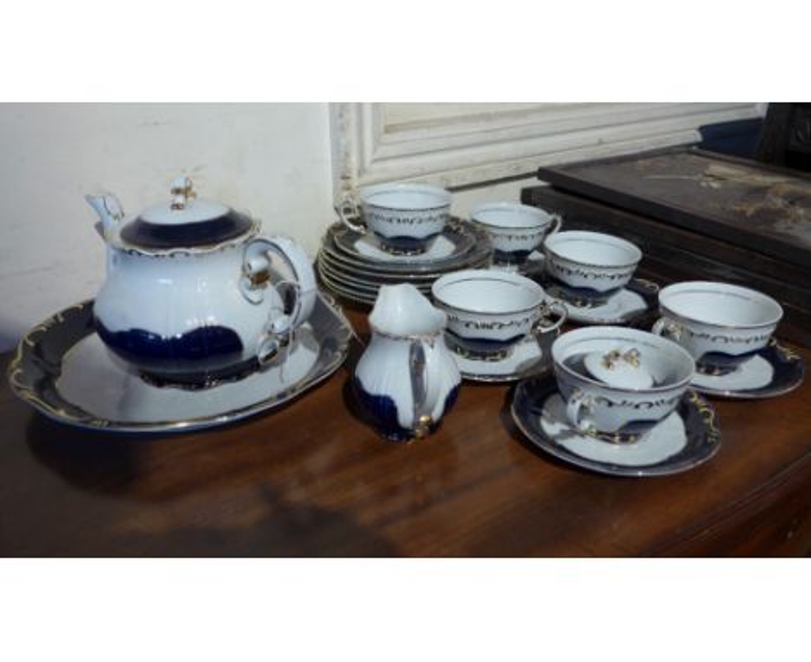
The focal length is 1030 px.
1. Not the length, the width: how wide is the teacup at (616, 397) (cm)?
10.3 centimeters
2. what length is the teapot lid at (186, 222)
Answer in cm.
9.9 centimeters
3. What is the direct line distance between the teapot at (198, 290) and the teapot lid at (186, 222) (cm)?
5.3 centimeters
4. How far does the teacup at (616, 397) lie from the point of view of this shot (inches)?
30.5 inches
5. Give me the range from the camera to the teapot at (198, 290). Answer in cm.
80.5 centimeters
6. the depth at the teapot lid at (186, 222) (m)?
0.805 meters
